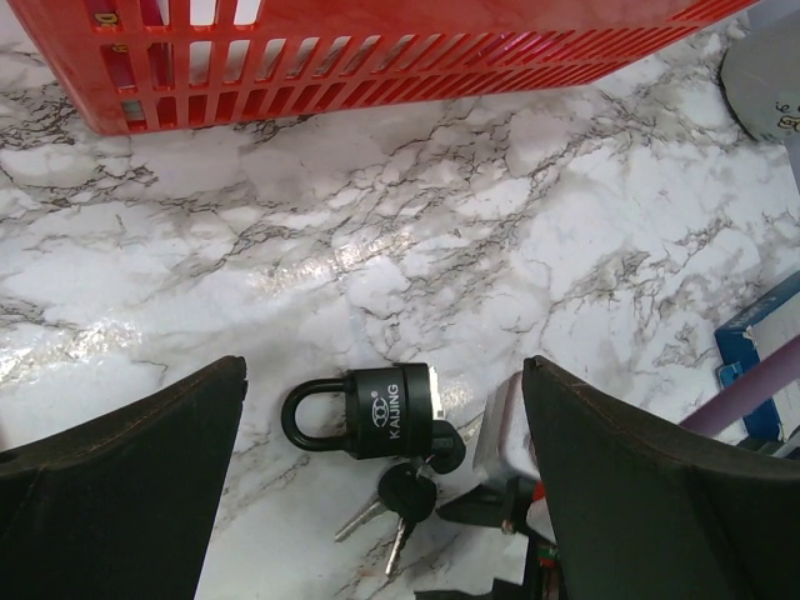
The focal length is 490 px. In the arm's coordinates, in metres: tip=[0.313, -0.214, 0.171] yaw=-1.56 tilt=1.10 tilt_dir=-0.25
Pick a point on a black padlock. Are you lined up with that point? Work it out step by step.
Black padlock: at (393, 405)
Spot straight below the gripper: (274, 376)
Gap right in the picture ≈ 0.064 m
Gap up in the picture ≈ -0.017 m
Picture right, in the arm's axes = (cos(yaw), sin(yaw)) = (cos(-1.56), sin(-1.56)) = (0.011, -1.000)
Picture up, in the arm's axes = (-sin(yaw), cos(yaw)) = (1.000, 0.011)
Move = gap right × picture right + gap up × picture up = 0.064 × (0.011, -1.000) + (-0.017) × (1.000, 0.011) = (-0.016, -0.064) m
Goal = tip + move = (0.313, -0.214) + (-0.016, -0.064) = (0.297, -0.278) m
Length of the move = √((-0.016)² + (-0.064)²) = 0.066 m
Lined up (within 0.02 m)? 0.066 ≥ 0.02, so no
